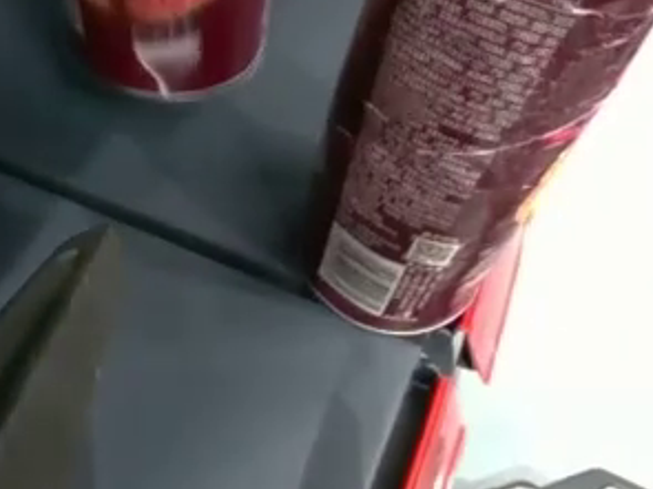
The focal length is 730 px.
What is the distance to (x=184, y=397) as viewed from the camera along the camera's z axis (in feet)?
0.743

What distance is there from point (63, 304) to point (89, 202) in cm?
16.5

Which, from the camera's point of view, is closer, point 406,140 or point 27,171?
point 406,140

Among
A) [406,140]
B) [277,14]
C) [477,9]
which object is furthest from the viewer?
[277,14]

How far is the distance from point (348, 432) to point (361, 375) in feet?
0.066

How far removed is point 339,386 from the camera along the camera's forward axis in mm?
234

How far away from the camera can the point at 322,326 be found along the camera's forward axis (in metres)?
0.245

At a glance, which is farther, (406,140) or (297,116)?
(297,116)

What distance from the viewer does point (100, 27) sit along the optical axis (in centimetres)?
24.4

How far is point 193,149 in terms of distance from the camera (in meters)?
0.278

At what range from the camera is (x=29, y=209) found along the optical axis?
25.7 centimetres

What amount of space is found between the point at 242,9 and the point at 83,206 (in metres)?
0.087

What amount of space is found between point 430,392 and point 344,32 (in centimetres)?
16.6

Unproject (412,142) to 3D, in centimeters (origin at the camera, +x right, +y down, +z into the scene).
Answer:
(2.1, -2.4, 17.7)

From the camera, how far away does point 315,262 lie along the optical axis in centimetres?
24.0

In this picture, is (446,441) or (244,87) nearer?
(446,441)

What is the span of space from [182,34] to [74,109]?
0.206 feet

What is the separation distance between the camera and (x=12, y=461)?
0.278 ft

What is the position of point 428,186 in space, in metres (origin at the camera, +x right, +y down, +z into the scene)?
(0.026, -0.014, 0.184)

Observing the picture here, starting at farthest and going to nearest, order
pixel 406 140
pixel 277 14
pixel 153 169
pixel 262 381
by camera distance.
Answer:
pixel 277 14 > pixel 153 169 > pixel 262 381 > pixel 406 140

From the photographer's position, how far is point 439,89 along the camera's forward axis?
0.163 metres

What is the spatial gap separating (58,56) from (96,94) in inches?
0.96

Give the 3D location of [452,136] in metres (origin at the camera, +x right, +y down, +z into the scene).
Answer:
(0.030, -0.025, 0.170)
